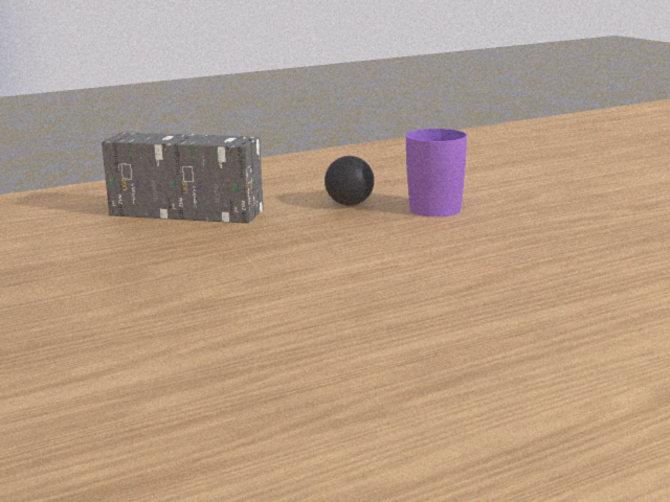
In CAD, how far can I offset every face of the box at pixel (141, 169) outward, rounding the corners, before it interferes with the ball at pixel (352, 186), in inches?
Approximately 2.1 inches.
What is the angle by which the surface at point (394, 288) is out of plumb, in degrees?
Approximately 90°.
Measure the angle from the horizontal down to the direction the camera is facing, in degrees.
Approximately 19°.
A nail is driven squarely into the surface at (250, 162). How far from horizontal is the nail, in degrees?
Approximately 0°.
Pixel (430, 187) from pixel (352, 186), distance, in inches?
Approximately 2.6 inches.
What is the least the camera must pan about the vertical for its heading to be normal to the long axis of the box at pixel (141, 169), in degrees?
Approximately 14°.
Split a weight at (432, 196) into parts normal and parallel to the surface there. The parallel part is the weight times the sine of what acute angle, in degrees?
Approximately 85°.
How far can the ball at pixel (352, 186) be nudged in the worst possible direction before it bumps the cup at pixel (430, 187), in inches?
Approximately 1.2 inches.
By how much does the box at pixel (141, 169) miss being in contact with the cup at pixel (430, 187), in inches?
Approximately 4.7 inches.
